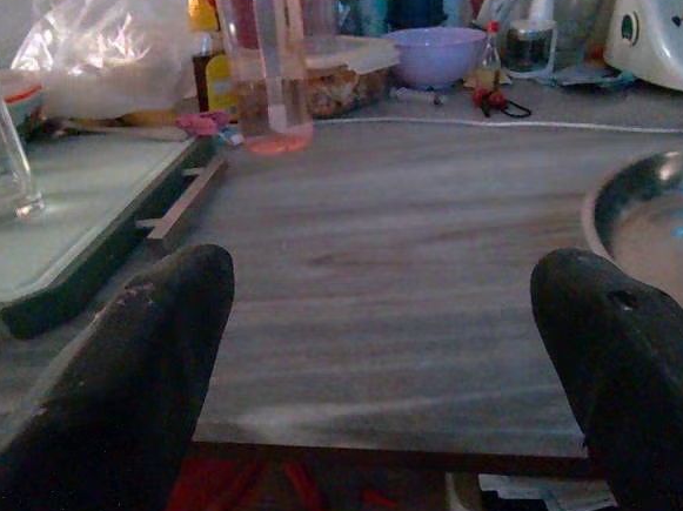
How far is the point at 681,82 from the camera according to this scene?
0.453 m

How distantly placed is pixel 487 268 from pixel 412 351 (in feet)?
0.254

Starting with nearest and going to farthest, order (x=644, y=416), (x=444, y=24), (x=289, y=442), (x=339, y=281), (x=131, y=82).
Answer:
(x=644, y=416) < (x=289, y=442) < (x=339, y=281) < (x=131, y=82) < (x=444, y=24)

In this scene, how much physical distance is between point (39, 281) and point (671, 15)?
1.899 ft

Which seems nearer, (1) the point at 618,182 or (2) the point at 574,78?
(1) the point at 618,182

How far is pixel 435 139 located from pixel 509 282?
0.225 metres

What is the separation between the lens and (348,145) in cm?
43.3

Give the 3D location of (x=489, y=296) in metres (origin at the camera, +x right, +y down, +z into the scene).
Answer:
(0.074, 0.020, 0.238)

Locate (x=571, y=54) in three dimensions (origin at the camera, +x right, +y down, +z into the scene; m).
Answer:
(0.315, -0.275, 0.634)

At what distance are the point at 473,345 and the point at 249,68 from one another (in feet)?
1.029

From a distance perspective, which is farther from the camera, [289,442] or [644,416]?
[289,442]

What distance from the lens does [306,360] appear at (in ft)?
0.688

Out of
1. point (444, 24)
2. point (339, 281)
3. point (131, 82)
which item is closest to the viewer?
point (339, 281)

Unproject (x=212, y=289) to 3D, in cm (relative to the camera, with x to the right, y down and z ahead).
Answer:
(-2.4, 0.6, 8.9)

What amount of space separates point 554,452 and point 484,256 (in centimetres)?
12.0

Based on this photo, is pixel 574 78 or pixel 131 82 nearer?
pixel 131 82

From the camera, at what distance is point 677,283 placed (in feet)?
0.770

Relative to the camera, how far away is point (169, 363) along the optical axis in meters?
0.070

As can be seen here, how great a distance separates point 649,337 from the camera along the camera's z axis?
64 mm

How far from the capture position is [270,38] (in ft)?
1.309

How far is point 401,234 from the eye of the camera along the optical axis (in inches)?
11.58

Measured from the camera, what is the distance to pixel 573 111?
47.9cm

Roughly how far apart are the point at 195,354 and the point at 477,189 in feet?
0.967
